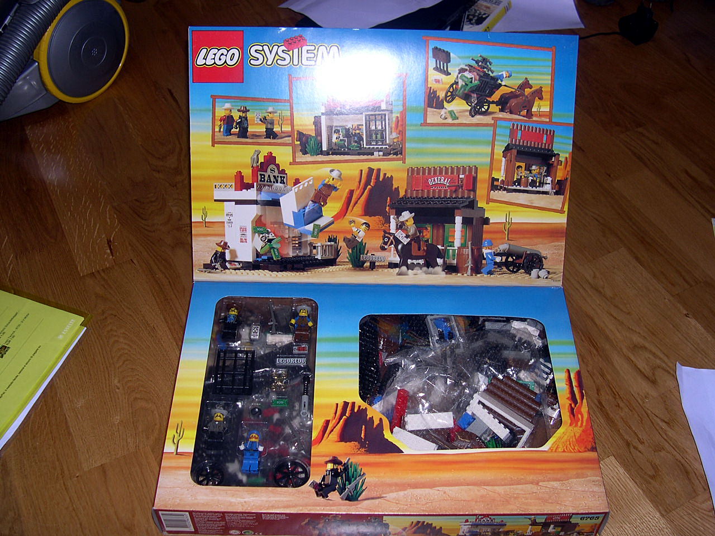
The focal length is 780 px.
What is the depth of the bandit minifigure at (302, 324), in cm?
89.9
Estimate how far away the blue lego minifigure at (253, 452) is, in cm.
79.1
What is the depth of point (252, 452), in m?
0.783
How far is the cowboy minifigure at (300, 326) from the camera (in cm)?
89.9
